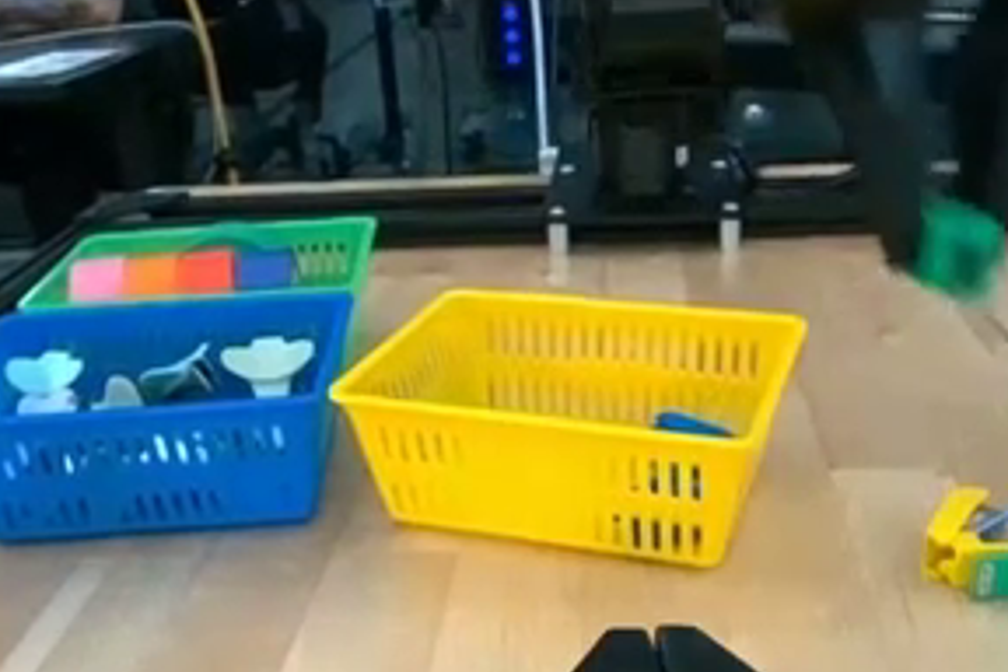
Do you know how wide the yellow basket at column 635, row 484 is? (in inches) 6
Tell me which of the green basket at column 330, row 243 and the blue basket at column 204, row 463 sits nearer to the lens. blue basket
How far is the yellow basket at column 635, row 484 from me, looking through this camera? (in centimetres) 37
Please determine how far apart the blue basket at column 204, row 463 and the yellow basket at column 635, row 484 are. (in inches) 6
